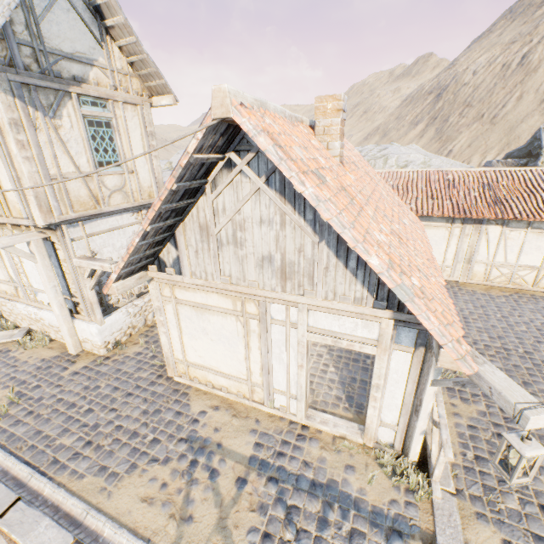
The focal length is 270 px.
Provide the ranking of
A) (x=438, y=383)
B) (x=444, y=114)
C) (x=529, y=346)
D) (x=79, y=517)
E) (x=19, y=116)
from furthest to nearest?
(x=444, y=114) → (x=529, y=346) → (x=19, y=116) → (x=79, y=517) → (x=438, y=383)

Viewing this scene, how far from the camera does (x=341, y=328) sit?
15.4 ft

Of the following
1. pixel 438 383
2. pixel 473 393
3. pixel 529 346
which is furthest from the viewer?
pixel 529 346

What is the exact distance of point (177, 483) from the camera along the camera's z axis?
4863 mm

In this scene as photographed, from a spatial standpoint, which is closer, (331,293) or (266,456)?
(331,293)

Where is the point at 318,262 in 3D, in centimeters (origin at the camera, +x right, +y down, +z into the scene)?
(72, -15, 424)

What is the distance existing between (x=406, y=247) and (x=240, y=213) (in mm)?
3101

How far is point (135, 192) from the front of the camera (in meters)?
8.53

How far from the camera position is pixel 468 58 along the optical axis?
56.9 meters

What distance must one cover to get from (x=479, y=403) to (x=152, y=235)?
7.88m

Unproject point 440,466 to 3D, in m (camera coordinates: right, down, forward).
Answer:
(2.76, 3.18, 4.45)

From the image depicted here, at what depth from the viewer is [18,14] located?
5566 mm

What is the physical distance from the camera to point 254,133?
10.1 feet

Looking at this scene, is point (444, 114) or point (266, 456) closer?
point (266, 456)

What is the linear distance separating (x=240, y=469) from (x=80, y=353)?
6252 mm

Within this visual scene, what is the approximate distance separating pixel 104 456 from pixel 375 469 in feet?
17.1

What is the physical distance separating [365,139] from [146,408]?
76.2m

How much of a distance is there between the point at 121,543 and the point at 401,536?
421 centimetres

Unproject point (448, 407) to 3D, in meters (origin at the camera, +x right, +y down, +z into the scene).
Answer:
(3.99, 3.07, 6.15)

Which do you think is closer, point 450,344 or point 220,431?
point 450,344

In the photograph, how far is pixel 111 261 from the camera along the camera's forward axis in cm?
688

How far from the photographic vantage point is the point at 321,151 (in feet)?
16.4

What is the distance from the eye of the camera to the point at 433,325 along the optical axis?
3176 mm
